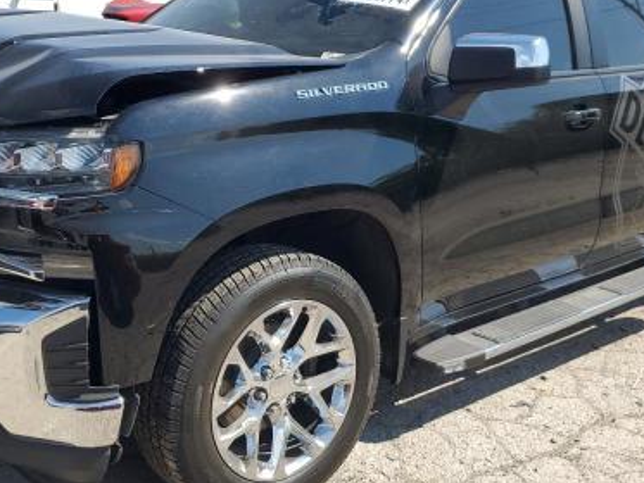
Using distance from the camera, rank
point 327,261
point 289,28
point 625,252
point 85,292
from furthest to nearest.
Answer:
point 625,252 → point 289,28 → point 327,261 → point 85,292

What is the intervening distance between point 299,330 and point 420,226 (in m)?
0.57

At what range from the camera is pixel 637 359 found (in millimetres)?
4422

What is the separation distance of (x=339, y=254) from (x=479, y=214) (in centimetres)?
57

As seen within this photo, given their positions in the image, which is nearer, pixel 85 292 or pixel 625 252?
pixel 85 292

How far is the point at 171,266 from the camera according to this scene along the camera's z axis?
2444 millimetres

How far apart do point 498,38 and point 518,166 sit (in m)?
0.55

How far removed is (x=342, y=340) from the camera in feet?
9.59

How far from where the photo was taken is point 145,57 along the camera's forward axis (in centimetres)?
256

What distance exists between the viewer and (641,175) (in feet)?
13.4

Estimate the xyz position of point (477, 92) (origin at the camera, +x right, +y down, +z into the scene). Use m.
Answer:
(0.57, -0.54, 3.19)

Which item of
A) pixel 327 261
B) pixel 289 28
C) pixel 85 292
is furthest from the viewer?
pixel 289 28

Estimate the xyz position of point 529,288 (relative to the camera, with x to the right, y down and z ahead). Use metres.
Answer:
(0.88, 0.20, 3.72)

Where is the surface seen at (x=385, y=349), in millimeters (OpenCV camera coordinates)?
(235, 395, 3244)

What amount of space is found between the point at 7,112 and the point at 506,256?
198 cm

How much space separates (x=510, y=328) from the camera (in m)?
3.51

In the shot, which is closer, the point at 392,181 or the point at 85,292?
the point at 85,292

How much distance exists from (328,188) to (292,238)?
33cm

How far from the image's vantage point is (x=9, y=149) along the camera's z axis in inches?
93.4

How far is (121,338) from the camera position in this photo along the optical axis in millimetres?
2410

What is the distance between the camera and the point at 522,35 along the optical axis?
10.9ft

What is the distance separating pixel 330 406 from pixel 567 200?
144cm

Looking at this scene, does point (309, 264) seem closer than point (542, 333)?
Yes
